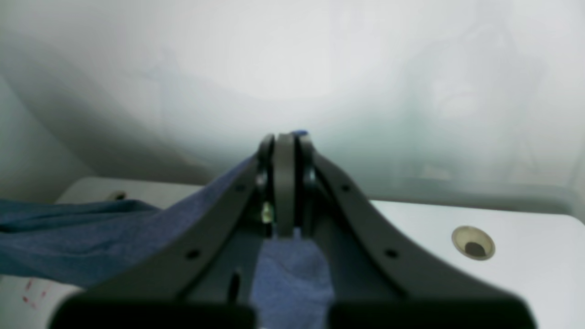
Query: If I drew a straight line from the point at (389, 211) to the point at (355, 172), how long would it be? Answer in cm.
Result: around 11.8cm
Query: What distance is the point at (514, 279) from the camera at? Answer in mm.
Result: around 420mm
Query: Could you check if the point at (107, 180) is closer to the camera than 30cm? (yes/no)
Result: no
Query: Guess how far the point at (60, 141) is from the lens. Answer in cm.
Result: around 80.7cm
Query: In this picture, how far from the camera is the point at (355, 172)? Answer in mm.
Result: around 613mm
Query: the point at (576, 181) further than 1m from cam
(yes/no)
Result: no
